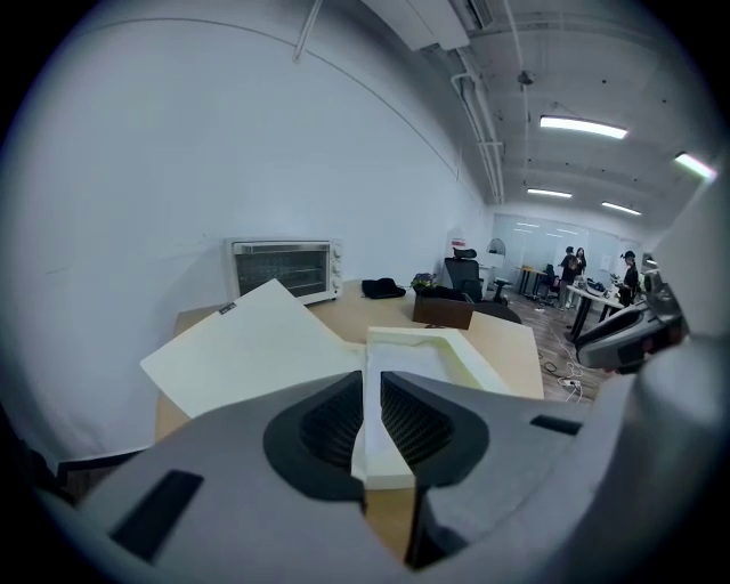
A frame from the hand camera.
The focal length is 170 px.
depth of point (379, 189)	4 ft
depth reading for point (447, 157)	6 ft
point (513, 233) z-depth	12 ft
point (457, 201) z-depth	8 ft
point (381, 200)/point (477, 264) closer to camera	Point (381, 200)
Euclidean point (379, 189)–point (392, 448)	4 ft
